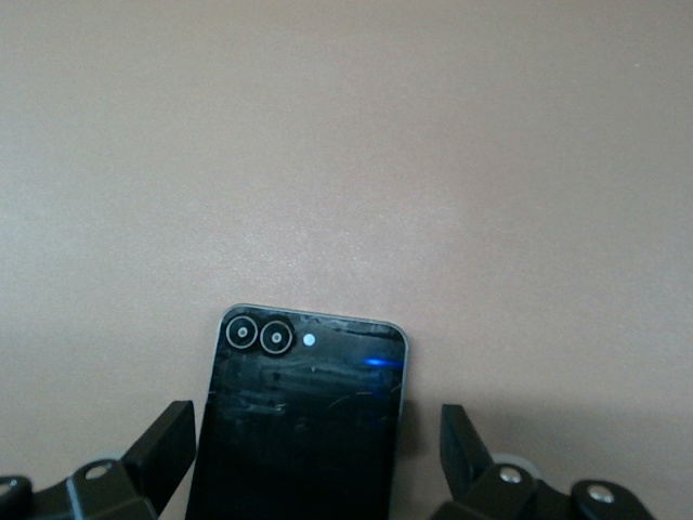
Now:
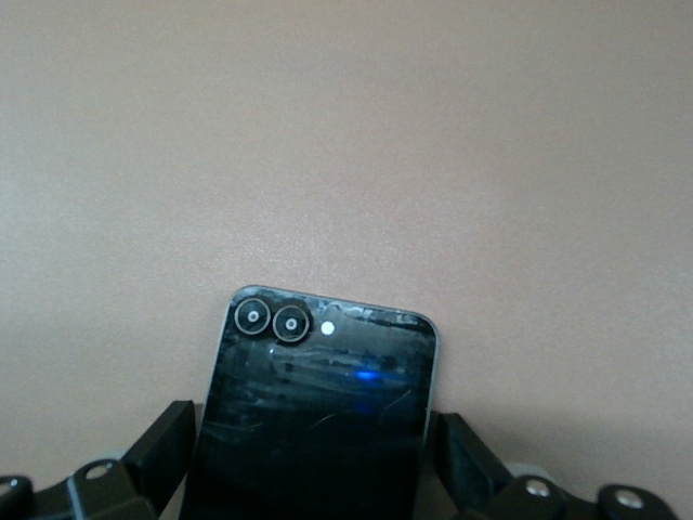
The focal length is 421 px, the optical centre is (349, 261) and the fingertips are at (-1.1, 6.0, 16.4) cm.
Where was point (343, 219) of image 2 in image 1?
[321, 237]
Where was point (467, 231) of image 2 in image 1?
[433, 243]
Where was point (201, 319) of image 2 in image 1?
[198, 334]
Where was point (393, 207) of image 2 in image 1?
[366, 224]
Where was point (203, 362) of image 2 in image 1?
[200, 372]
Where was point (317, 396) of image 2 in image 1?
[302, 400]
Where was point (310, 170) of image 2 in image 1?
[289, 193]
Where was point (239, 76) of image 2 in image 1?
[221, 107]
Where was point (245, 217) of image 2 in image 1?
[232, 239]
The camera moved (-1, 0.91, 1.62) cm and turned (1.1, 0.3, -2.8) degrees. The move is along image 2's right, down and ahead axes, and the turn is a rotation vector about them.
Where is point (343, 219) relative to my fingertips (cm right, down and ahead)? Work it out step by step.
Match in image 1: (321, 237)
Lens distortion: small
Without the rotation = (321, 237) rotated by (-1.1, -0.3, 2.8) degrees = (320, 244)
Shift in y = 244 - 219 = 25 px
Pixels from centre = 244 - 261 = -17 px
Depth = (focal length * move down - pixels from centre * move ahead) / shift = (421 * 0.91 - (-17) * 1.62) / 25 = (383.11 - (-27.54)) / 25 = 410.65 / 25 = 16.4 cm
Right of the camera = (x - centre x) * depth / focal length = (343 - 349) * 16.4 / 421 = -0.2 cm
Down from the camera = (y - centre y) * depth / focal length = (219 - 261) * 16.4 / 421 = -1.6 cm
Offset = (right, down, depth) - fingertips = (-0.2, -1.6, 16.4) - (-1.1, 6.0, 16.4) = (0.9, -7.6, 0.0) cm
Would closing now pinch that exact spot? no
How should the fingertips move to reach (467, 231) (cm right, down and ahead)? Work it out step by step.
Match in image 1: (433, 243)
Lens distortion: small
Without the rotation = (433, 243) rotated by (-1.1, -0.3, 2.8) degrees = (431, 255)
Shift in x = 431 - 467 = -36 px
Pixels from centre = 431 - 349 = 82 px
Depth = (focal length * move right - pixels from centre * move ahead) / shift = (421 * (-1) - 82 * 1.62) / (-36) = (-421 - 132.84) / (-36) = -553.84 / (-36) = 15.4 cm
Right of the camera = (x - centre x) * depth / focal length = (467 - 349) * 15.4 / 421 = 4.3 cm
Down from the camera = (y - centre y) * depth / focal length = (231 - 261) * 15.4 / 421 = -1.1 cm
Offset = (right, down, depth) - fingertips = (4.3, -1.1, 15.4) - (-1.1, 6.0, 16.4) = (5.4, -7.1, -1.0) cm
Would closing now pinch that exact spot? no
